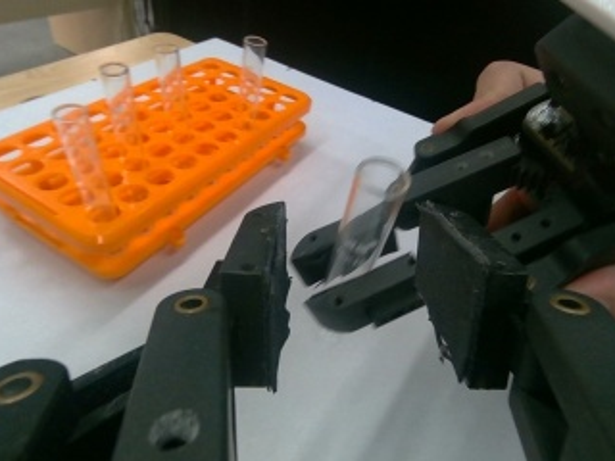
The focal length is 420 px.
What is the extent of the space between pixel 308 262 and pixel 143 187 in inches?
6.16

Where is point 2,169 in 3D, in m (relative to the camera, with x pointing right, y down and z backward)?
(-0.186, -0.037, -0.254)

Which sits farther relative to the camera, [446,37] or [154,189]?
[446,37]

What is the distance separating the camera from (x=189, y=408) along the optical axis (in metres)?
0.052

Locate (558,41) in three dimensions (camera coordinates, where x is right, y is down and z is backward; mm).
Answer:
(69, -52, -114)

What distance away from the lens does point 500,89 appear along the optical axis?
0.566ft

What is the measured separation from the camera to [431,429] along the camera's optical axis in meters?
0.225

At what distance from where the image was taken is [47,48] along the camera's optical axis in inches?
76.77

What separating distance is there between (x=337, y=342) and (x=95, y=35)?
79.04 inches

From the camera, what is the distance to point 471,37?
91.3 centimetres

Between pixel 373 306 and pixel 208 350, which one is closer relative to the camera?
pixel 208 350

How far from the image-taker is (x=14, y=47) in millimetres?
1918

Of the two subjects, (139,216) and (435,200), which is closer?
(435,200)

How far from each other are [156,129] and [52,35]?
7.329 feet

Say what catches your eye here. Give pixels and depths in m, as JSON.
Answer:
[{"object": "tube", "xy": [368, 225], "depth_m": 0.125}, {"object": "orange rack", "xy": [143, 181], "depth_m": 0.265}]

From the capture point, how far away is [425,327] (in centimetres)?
27.3

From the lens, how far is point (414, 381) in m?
0.244

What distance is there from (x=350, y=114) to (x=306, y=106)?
0.110 m
